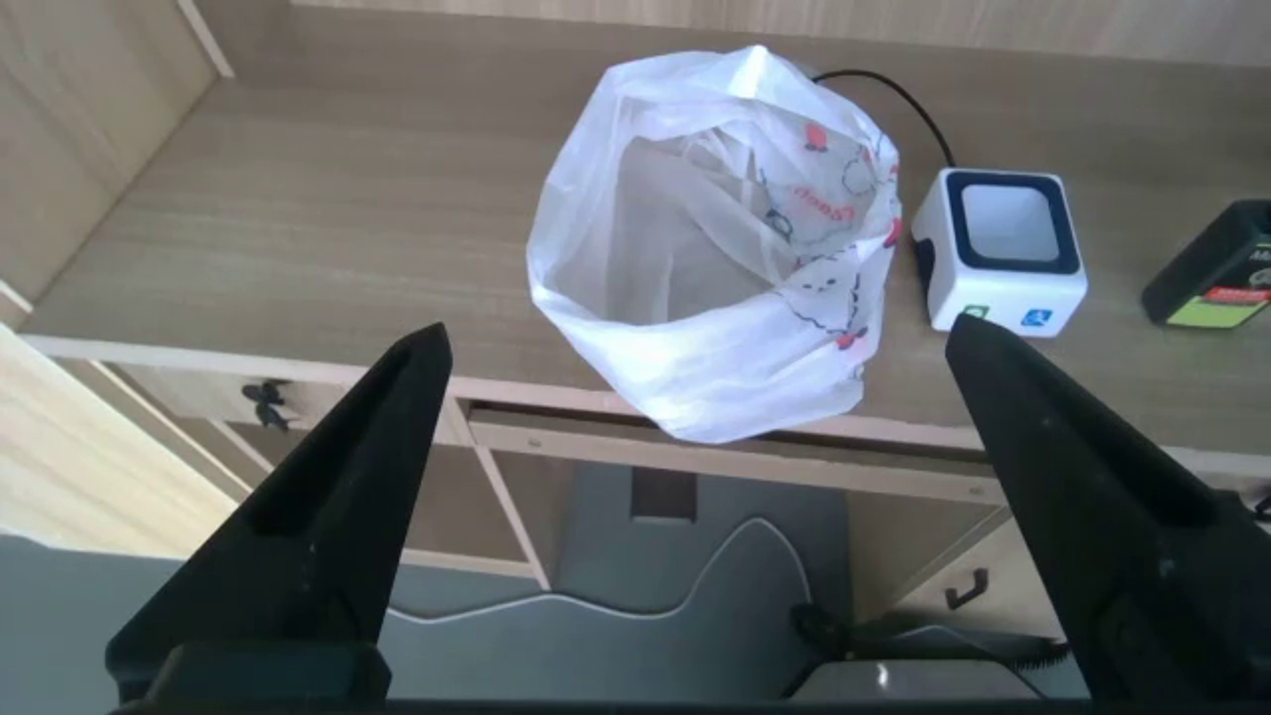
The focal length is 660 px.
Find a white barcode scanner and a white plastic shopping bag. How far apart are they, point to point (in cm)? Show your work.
White barcode scanner: at (1003, 247), depth ≈ 46.9 cm
White plastic shopping bag: at (717, 237), depth ≈ 53.4 cm
Offset across the image ≈ 19.8 cm
Depth offset = 53.4 − 46.9 = 6.5 cm
Total distance = √(offset across the image² + depth offset²) = √(19.8² + 6.5²) = 20.8 cm
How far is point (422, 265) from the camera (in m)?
0.53
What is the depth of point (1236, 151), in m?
0.62
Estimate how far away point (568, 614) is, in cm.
105.7
